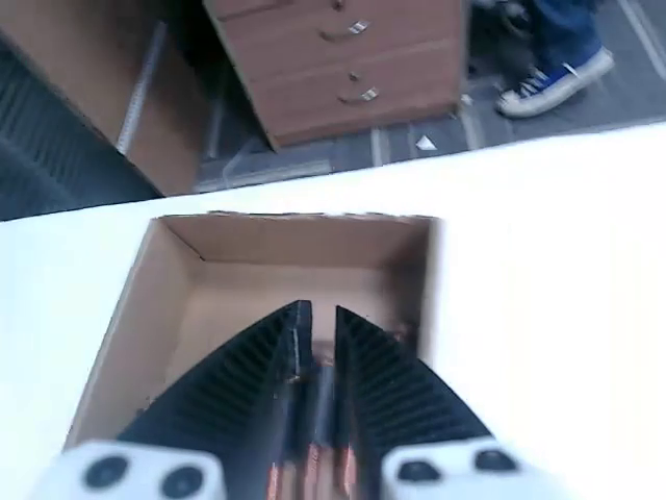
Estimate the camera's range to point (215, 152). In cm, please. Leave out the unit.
145
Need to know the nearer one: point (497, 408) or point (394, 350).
point (394, 350)
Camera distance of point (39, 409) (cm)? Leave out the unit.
27
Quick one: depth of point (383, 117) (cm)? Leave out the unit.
125
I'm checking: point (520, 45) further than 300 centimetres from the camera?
Nope
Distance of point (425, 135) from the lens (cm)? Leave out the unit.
127
